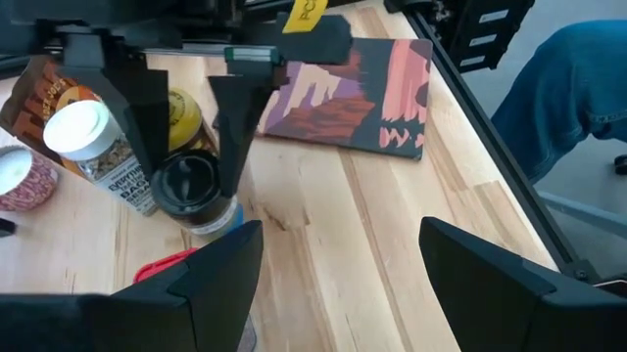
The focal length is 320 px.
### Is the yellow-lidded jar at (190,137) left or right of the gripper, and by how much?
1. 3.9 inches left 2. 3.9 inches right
1

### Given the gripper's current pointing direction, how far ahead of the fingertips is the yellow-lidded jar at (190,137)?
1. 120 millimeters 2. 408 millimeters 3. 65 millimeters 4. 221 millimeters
1

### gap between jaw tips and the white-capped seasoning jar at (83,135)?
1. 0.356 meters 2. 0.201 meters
2

